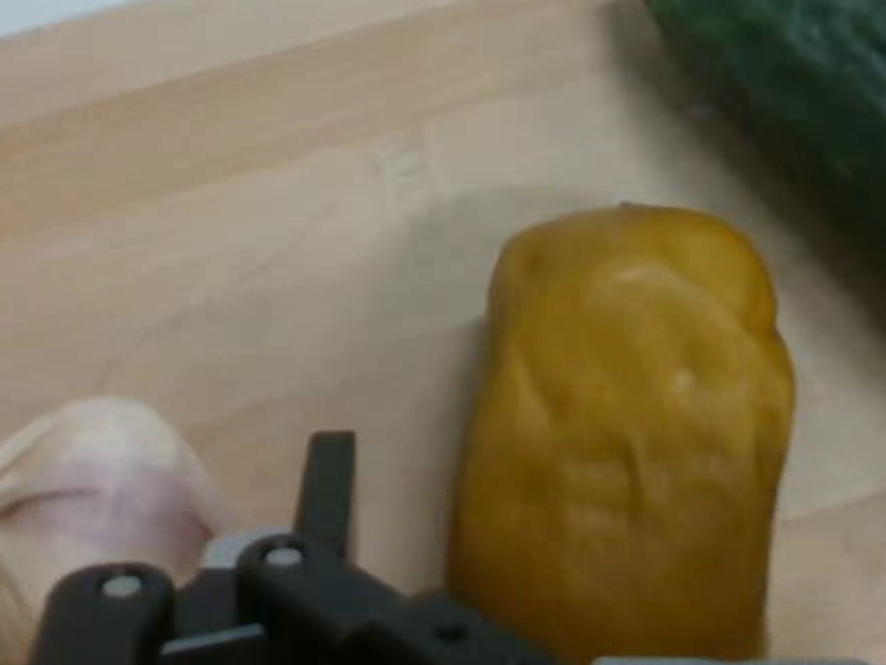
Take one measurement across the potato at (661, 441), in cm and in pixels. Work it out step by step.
True size ≈ 5.1 cm
Edges: (469, 416), (785, 457)
Size in the image = sqrt((785 - 469)^2 + (457 - 416)^2) = 319 px
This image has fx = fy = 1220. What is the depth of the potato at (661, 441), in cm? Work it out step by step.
Depth = focal length * true size / size in the image = 1220 * 5.1 / 319 = 19.5 cm
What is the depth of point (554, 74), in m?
0.264
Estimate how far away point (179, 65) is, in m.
0.268
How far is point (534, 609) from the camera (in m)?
0.191
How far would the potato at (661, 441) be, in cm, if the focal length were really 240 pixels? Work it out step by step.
Depth = focal length * true size / size in the image = 240 * 5.1 / 319 = 3.8 cm
